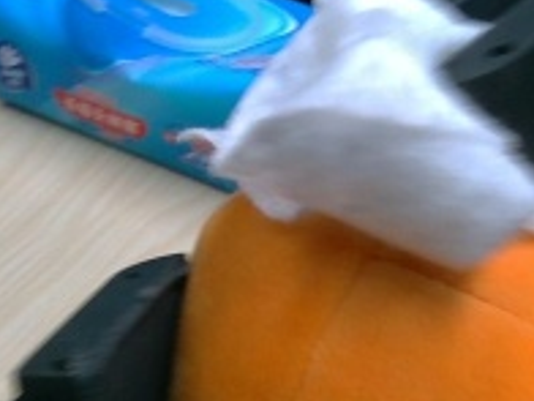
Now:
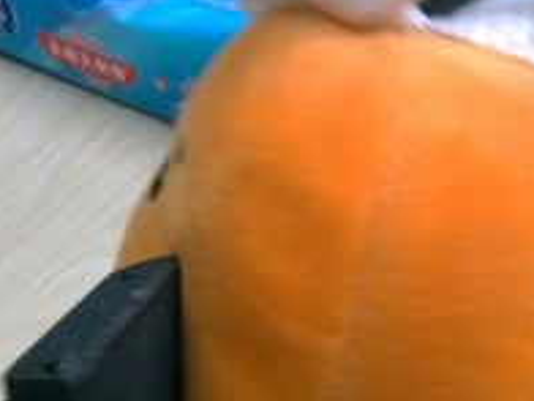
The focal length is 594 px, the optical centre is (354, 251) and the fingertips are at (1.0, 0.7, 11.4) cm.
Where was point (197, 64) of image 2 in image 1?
[204, 118]
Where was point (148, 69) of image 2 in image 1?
[157, 123]
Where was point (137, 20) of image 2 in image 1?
[148, 79]
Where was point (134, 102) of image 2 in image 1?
[145, 152]
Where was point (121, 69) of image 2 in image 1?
[132, 123]
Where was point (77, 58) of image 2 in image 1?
[91, 113]
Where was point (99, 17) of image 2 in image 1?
[113, 76]
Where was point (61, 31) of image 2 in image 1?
[77, 89]
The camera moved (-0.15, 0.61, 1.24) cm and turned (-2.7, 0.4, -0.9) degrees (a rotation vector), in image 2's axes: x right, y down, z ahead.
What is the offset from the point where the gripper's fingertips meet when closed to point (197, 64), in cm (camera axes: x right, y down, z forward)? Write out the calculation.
Match in image 1: (204, 118)
Lens distortion: small
Without the rotation = (204, 118) rotated by (2.7, -0.4, 0.9) degrees = (200, 86)
Disparity in y = 86 − 64 = 22 px
Pixels from centre = 86 − 251 = -165 px
Depth = (focal length × move down − pixels from centre × move ahead) / disparity = (594 × 0.61 − (-165) × 1.24) / 22 = (362.34 − (-204.6)) / 22 = 566.94 / 22 = 25.8 cm
Right of the camera = (x − centre x) × depth / focal length = (197 − 354) × 25.8 / 594 = -6.8 cm
Down from the camera = (y − centre y) × depth / focal length = (64 − 251) × 25.8 / 594 = -8.1 cm
Offset = (right, down, depth) − fingertips = (-6.8, -8.1, 25.8) − (1.0, 0.7, 11.4) = (-7.8, -8.8, 14.4) cm
Would the fingertips close on that exact spot? no
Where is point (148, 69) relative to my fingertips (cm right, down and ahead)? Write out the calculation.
Match in image 1: (157, 123)
Lens distortion: small
Without the rotation = (157, 123) rotated by (2.7, -0.4, 0.9) degrees = (152, 90)
Disparity in y = 90 − 69 = 21 px
Pixels from centre = 90 − 251 = -161 px
Depth = (focal length × move down − pixels from centre × move ahead) / disparity = (594 × 0.61 − (-161) × 1.24) / 21 = (362.34 − (-199.64)) / 21 = 561.98 / 21 = 26.8 cm
Right of the camera = (x − centre x) × depth / focal length = (148 − 354) × 26.8 / 594 = -9.3 cm
Down from the camera = (y − centre y) × depth / focal length = (69 − 251) × 26.8 / 594 = -8.2 cm
Offset = (right, down, depth) − fingertips = (-9.3, -8.2, 26.8) − (1.0, 0.7, 11.4) = (-10.3, -8.9, 15.4) cm
Would the fingertips close on that exact spot? no
